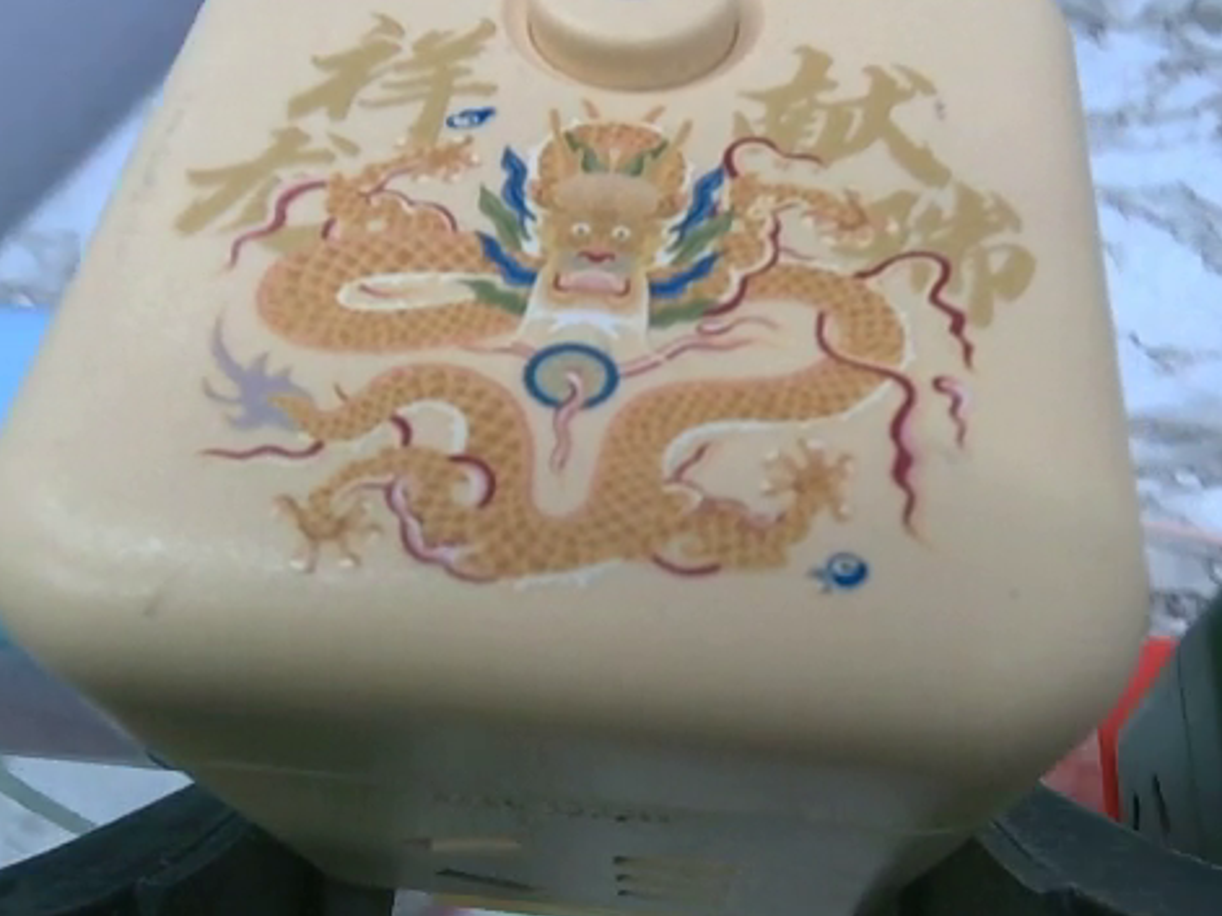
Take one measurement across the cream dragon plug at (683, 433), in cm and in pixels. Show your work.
Actual size ≈ 6.2 cm
Opposite edges: (3, 433), (1124, 433)
Apparent size = 1124 − 3 = 1121 px
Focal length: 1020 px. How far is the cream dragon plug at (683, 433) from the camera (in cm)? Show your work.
Depth = focal length × actual size / apparent size = 1020 × 6.2 / 1121 = 5.6 cm
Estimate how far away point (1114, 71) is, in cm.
34.2
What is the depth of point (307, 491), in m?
0.054
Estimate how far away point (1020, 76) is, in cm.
6.8
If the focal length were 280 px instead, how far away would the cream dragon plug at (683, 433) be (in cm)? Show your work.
Depth = focal length × actual size / apparent size = 280 × 6.2 / 1121 = 1.5 cm
